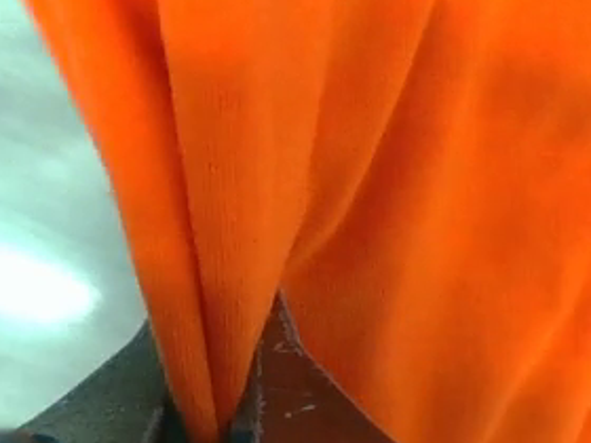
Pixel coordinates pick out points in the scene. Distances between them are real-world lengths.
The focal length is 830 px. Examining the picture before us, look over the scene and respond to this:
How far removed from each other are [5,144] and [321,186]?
0.255ft

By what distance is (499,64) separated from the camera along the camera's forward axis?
0.627ft

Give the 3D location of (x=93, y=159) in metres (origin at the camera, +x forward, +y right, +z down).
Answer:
(0.199, -0.049, -0.015)

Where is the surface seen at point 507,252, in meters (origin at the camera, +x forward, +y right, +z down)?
(0.198, 0.050, 0.007)

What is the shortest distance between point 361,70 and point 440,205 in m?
0.04

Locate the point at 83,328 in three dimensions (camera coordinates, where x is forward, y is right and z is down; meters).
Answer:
(0.209, -0.054, 0.027)

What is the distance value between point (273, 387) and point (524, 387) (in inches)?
4.87

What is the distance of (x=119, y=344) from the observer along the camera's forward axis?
21.1 centimetres

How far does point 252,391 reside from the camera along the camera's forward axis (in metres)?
0.09

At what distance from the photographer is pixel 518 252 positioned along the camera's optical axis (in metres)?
0.20

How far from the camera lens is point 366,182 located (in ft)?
0.62

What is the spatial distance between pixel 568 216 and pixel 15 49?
0.14m

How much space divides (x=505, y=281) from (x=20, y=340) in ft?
0.40

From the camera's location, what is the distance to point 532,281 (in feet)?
0.65

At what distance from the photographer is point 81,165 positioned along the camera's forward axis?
0.654ft

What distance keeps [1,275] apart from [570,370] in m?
0.14

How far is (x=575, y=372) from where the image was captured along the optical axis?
203mm

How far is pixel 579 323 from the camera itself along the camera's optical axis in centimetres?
20.1
